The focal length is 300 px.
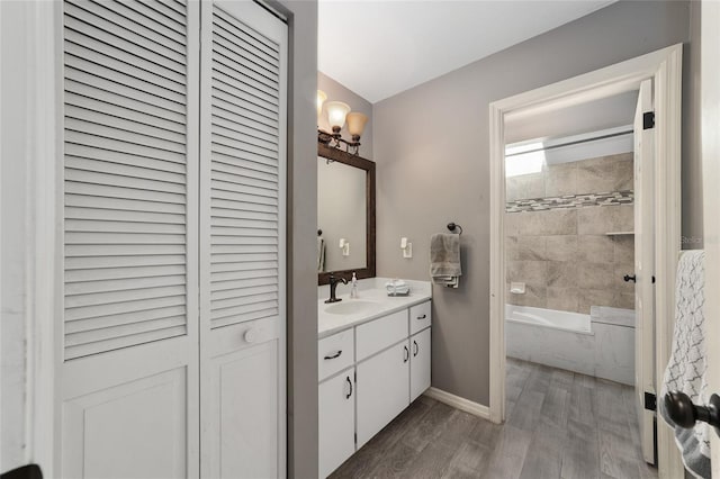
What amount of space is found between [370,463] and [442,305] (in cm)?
114

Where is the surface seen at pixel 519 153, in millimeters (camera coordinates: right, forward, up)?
(1876, 3539, 1014)

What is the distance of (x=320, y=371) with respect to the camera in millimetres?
1438

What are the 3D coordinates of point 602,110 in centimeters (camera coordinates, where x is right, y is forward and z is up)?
(226, 280, 120)

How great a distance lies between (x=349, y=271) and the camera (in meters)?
2.44

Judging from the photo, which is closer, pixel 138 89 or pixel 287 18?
pixel 138 89

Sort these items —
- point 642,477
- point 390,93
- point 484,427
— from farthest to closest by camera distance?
point 390,93 → point 484,427 → point 642,477

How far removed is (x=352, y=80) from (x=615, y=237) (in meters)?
2.96

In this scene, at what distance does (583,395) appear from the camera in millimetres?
2350

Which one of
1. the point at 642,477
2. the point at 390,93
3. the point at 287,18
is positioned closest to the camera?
the point at 287,18

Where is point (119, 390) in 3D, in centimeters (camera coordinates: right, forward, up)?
(-59, 74, -37)

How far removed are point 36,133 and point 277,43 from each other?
875 millimetres

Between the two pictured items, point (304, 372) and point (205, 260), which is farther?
point (304, 372)

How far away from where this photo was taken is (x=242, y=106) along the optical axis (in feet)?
3.21

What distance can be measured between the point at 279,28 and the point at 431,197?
1.60 meters

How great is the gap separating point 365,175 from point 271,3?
1.65 metres

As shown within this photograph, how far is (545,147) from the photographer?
3326 millimetres

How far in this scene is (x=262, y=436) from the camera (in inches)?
40.1

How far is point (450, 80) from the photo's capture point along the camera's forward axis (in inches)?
90.0

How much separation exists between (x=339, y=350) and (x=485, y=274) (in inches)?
46.3

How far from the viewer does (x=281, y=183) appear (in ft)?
3.53

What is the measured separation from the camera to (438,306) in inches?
92.0

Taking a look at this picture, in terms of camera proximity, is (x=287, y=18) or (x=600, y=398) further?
(x=600, y=398)
